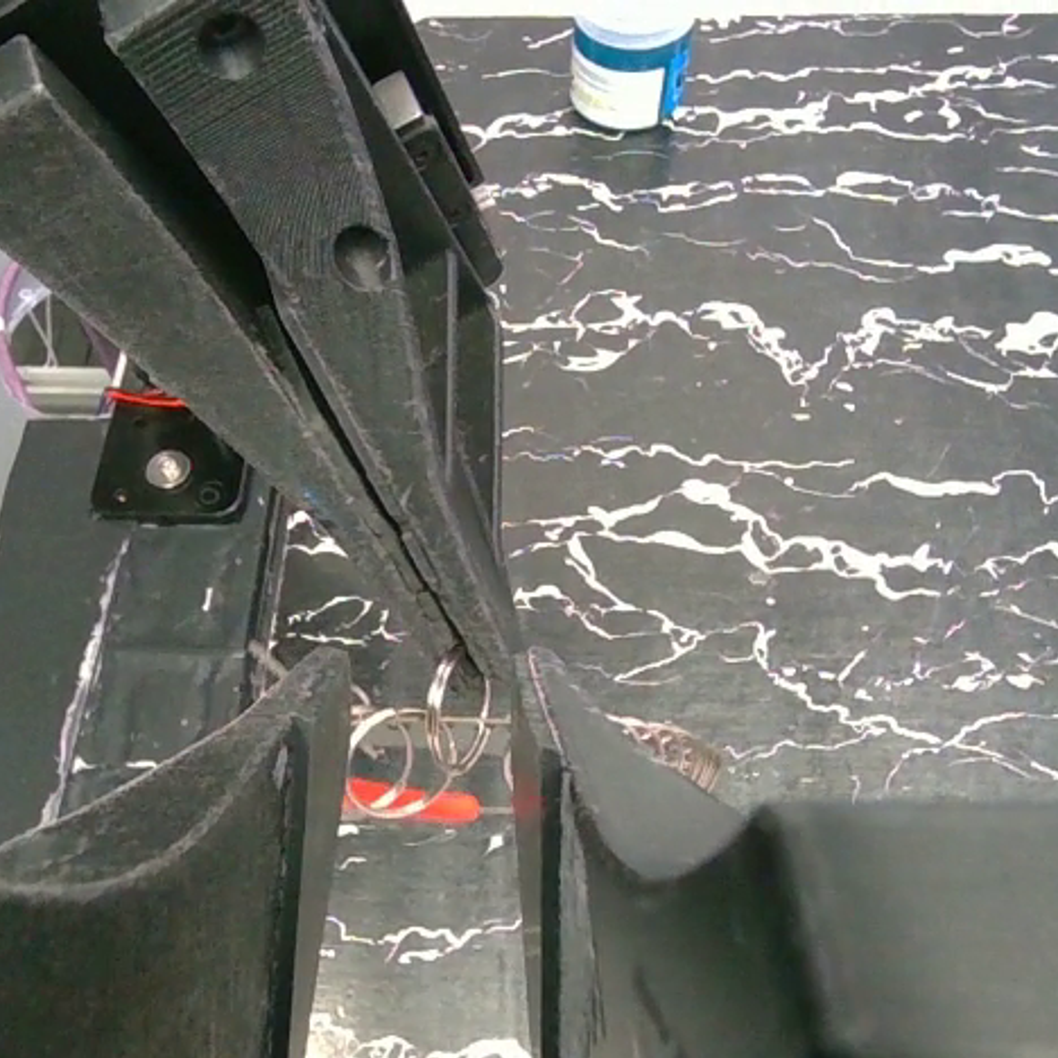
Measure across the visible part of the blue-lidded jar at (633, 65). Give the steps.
Physical span ≈ 6.1 cm
Endpoints: (573, 65), (686, 65)
Span in the image = 686 − 573 = 113 px
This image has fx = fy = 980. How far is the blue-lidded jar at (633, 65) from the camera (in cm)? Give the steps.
Distance = focal length × physical span ÷ span in the image = 980 × 6.1 ÷ 113 = 52.9 cm
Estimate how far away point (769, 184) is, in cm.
52.7
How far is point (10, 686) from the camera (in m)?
0.40
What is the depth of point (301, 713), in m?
0.12
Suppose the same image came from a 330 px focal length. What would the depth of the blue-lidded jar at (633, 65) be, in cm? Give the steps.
Distance = focal length × physical span ÷ span in the image = 330 × 6.1 ÷ 113 = 17.8 cm
